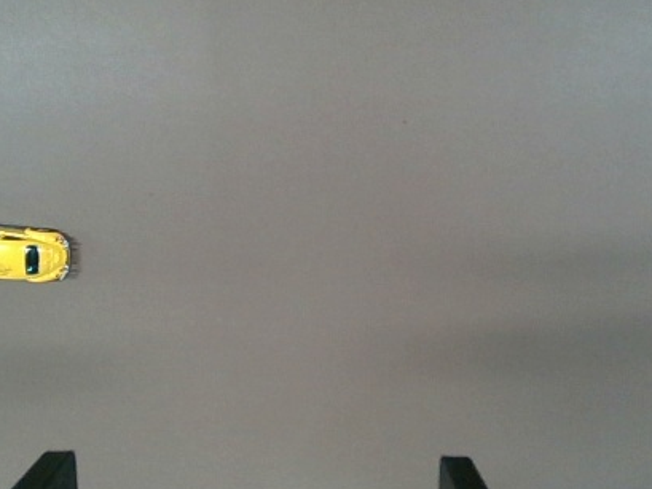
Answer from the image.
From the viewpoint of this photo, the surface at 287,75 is 51.4 cm away.
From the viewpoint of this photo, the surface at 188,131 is 52.2 cm away.
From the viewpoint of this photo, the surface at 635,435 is 57.8 cm away.
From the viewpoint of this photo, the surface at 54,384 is 56.6 cm away.
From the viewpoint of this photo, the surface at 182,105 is 51.8 cm away.
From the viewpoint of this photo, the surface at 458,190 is 53.4 cm away.
